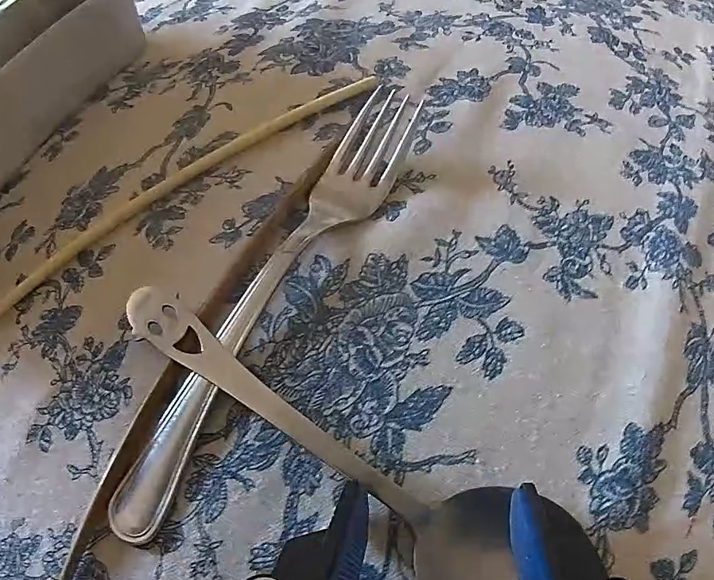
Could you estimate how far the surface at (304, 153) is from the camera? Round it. About 0.19 meters from the camera.
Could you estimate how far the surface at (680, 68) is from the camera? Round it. About 0.23 meters from the camera.
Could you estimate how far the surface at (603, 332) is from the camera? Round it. About 0.15 meters from the camera.
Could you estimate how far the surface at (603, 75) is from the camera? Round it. About 0.22 meters from the camera.
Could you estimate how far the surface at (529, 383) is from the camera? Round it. About 0.14 meters from the camera.
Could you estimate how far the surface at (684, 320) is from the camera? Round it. About 0.15 meters from the camera.
